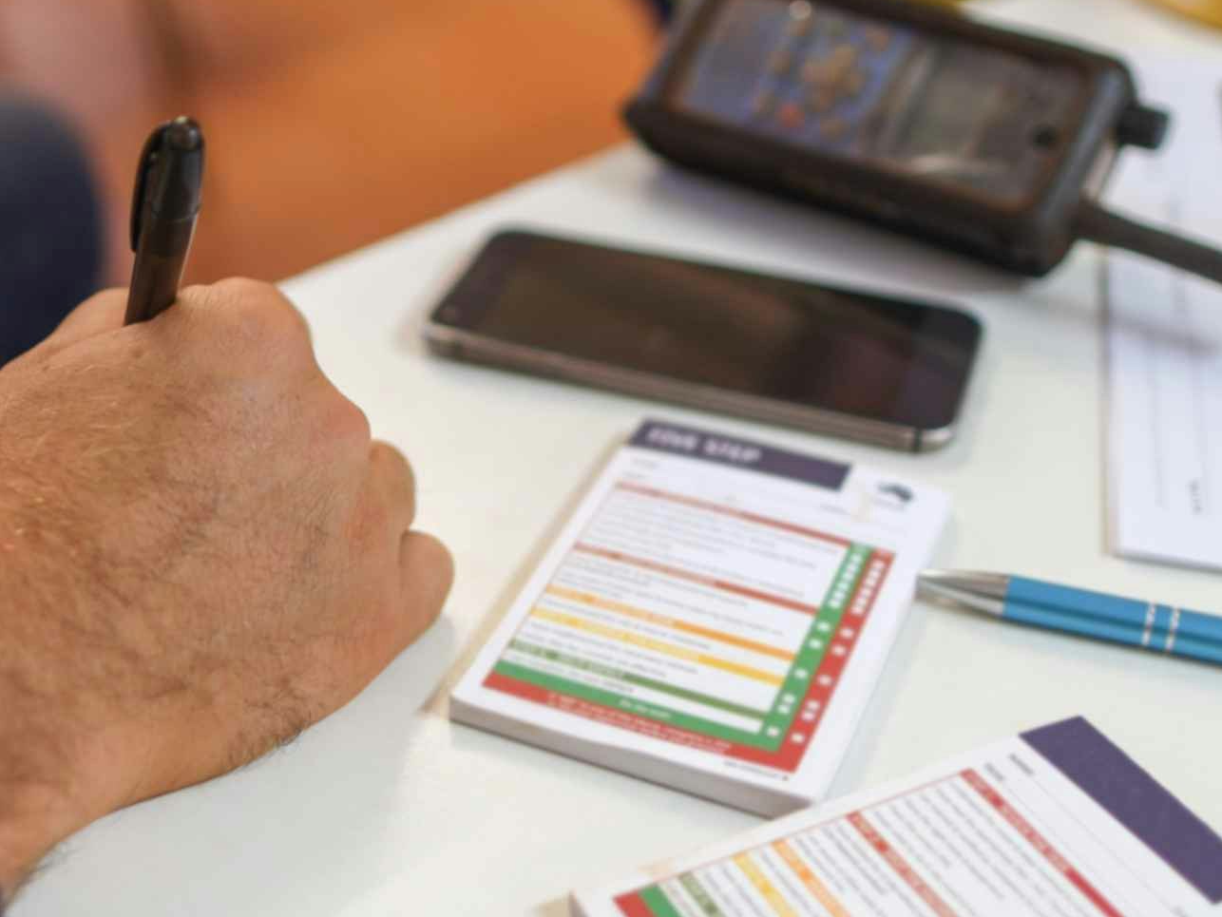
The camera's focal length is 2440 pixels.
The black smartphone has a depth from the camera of 59.6 cm.
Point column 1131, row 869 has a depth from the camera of 44.5 cm.
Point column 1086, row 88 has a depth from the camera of 63.7 cm.
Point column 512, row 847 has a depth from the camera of 45.7 cm.
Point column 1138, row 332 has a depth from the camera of 60.8 cm.
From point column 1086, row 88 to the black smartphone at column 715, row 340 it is 12.9 cm.
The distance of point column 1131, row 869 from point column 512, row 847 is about 11.3 cm.
